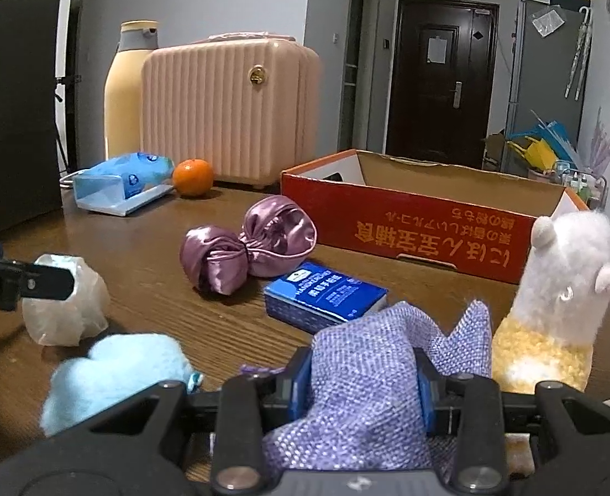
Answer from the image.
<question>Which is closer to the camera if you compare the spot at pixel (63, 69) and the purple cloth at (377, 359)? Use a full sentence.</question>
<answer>Of the two, the spot at pixel (63, 69) and the purple cloth at (377, 359), the one nearest the camera is the purple cloth at (377, 359).</answer>
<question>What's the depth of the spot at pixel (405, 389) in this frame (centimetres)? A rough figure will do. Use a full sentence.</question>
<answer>Looking through the camera, the spot at pixel (405, 389) is about 10cm away.</answer>
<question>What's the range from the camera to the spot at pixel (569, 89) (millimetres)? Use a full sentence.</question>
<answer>Along the camera's viewing axis, the spot at pixel (569, 89) is 2345mm out.</answer>
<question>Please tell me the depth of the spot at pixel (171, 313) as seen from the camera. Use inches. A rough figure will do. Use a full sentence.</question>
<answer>From where the picture was taken, the spot at pixel (171, 313) is about 12in away.</answer>
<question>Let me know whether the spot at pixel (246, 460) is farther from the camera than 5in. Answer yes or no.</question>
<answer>No.</answer>
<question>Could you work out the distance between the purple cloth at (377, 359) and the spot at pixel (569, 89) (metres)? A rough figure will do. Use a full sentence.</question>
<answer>The Euclidean distance from the purple cloth at (377, 359) to the spot at pixel (569, 89) measures 3.13m.</answer>
